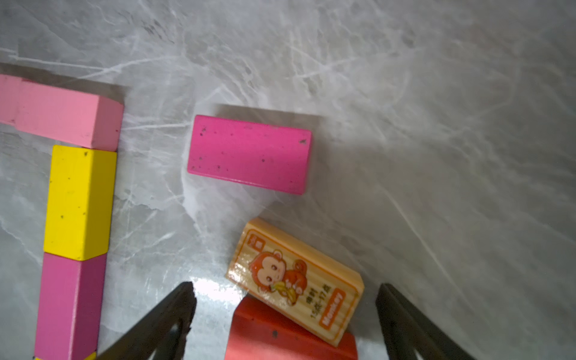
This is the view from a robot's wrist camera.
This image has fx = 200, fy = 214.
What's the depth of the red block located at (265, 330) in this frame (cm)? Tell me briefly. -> Roughly 10 cm.
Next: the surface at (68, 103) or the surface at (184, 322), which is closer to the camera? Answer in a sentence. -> That's the surface at (184, 322).
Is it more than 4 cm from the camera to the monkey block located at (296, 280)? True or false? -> true
